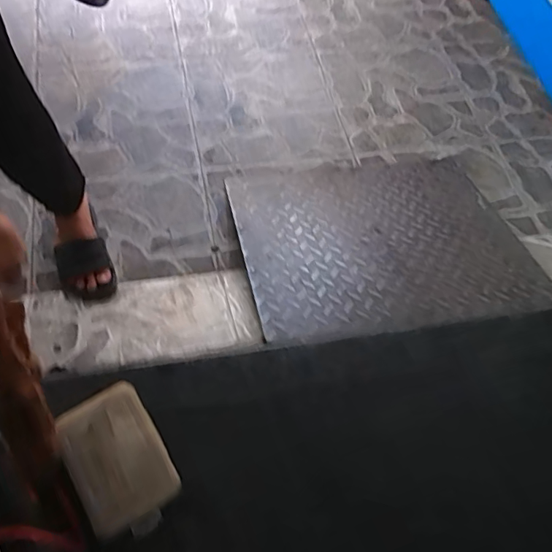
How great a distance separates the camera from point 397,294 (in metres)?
0.995

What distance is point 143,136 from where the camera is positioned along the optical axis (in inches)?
46.77

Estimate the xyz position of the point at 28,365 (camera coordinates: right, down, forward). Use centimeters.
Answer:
(-32.6, 11.6, 62.1)

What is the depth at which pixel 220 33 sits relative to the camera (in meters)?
1.401

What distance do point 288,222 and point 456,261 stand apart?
35.9 centimetres

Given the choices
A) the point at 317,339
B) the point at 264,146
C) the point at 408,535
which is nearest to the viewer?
the point at 408,535

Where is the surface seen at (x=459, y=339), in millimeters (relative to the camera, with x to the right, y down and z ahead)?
(331, 113, 941)

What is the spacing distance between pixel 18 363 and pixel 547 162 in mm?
1422

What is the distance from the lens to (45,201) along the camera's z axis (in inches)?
36.93

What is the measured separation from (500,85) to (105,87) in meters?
1.132

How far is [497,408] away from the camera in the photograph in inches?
34.74

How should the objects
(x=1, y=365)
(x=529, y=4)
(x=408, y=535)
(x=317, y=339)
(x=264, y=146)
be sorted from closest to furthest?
1. (x=1, y=365)
2. (x=408, y=535)
3. (x=317, y=339)
4. (x=264, y=146)
5. (x=529, y=4)

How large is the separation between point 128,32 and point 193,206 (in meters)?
0.624

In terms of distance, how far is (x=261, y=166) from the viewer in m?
1.199

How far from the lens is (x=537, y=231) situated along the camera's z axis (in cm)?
124.9

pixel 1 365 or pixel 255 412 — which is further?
pixel 255 412

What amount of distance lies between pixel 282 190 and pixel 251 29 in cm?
60.1

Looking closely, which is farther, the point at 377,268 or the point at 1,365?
the point at 377,268

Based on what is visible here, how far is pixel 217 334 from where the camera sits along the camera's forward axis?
0.906 m

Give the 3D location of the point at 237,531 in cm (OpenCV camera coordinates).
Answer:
(-6.1, 37.2, 73.9)

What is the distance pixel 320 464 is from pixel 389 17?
136.4 cm

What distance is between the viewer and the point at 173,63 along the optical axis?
132.3 centimetres

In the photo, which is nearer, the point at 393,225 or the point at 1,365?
the point at 1,365
